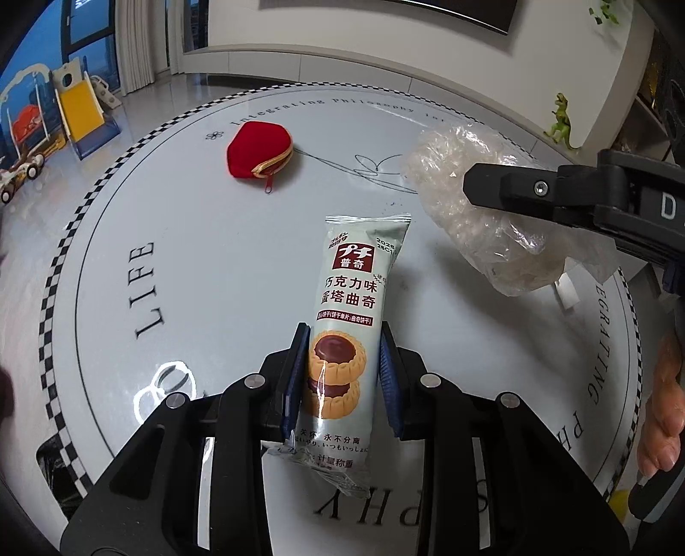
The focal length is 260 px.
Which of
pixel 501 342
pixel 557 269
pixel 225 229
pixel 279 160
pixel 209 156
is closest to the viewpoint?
pixel 557 269

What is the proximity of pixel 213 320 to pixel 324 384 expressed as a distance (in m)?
0.09

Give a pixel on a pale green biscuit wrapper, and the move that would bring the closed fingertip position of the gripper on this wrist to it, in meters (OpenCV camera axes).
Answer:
[349, 317], offset (0.002, -0.017, -0.025)

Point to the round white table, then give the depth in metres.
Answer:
(206, 265), 0.166 metres

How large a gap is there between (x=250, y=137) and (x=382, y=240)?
177mm

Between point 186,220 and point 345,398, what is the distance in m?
0.19

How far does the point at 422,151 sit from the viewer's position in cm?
11.3

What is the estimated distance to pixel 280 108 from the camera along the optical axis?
33.9 cm

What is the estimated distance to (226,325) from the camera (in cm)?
14.5

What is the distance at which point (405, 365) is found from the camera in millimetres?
88

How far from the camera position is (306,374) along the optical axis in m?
0.10

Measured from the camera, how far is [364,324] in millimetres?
105

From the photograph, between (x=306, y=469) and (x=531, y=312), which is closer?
(x=306, y=469)

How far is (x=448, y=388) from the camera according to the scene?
0.07 metres

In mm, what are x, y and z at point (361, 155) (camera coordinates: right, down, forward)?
(19, -132, 275)

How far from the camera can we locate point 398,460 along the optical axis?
0.370ft

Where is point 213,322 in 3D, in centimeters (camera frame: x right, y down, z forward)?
(-7.9, 2.9, 14.4)

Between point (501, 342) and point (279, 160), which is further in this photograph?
point (279, 160)

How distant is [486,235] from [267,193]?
18.0 centimetres
